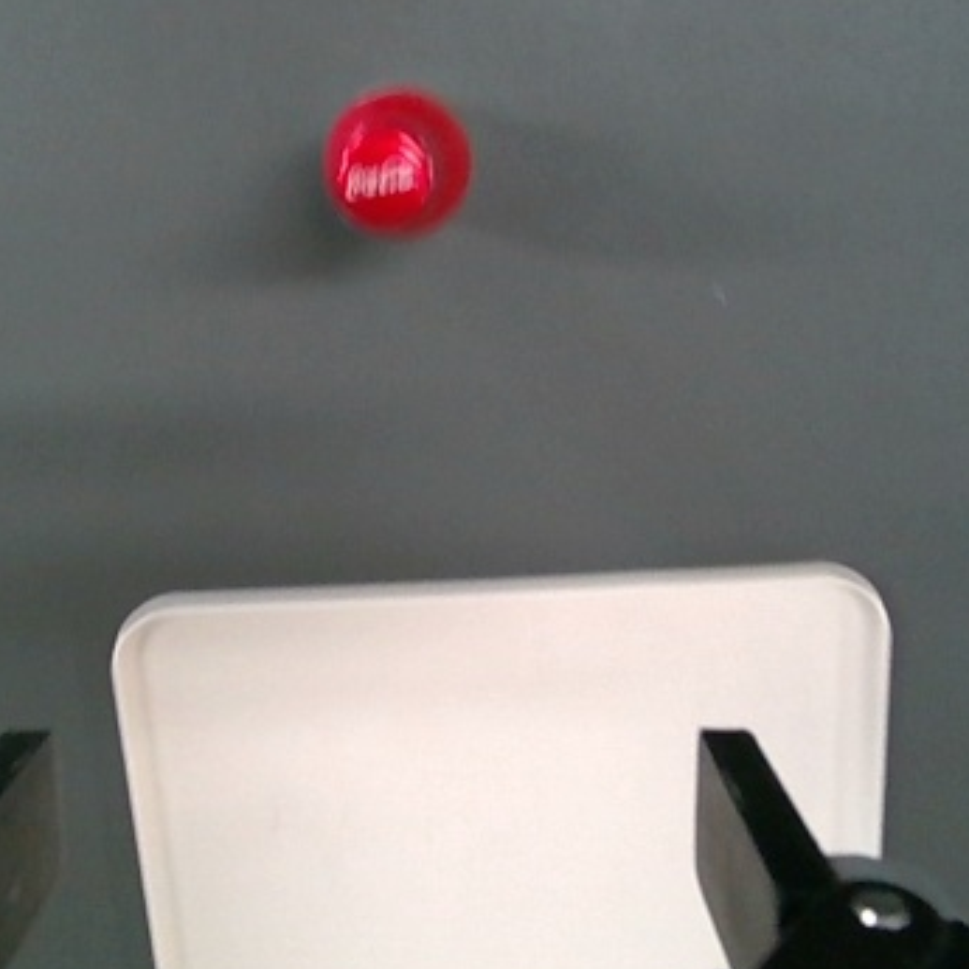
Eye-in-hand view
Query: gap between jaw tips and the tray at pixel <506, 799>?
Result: 0.43 meters
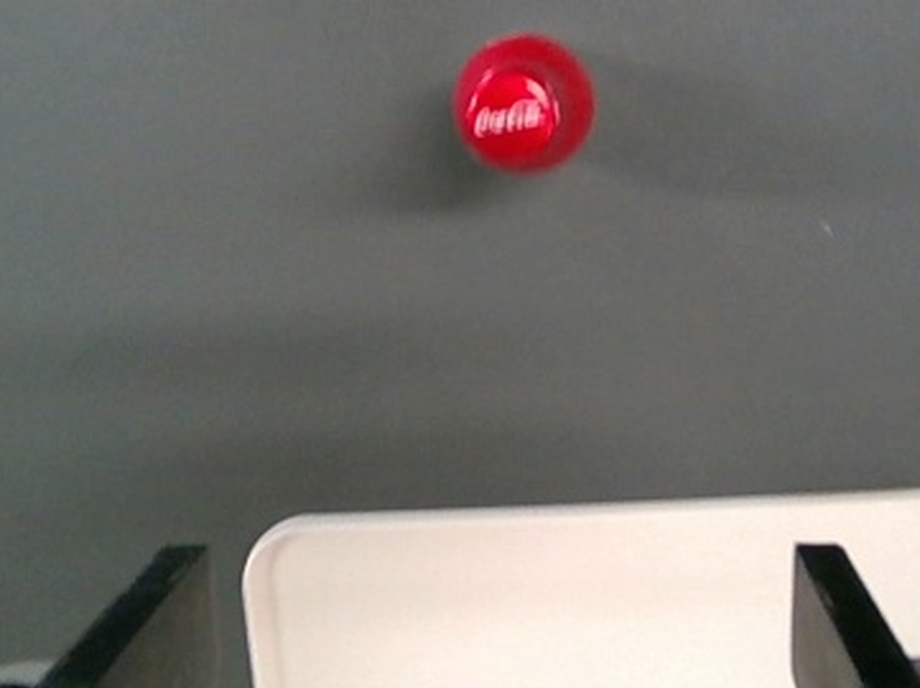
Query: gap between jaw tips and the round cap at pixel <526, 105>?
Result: 0.17 meters
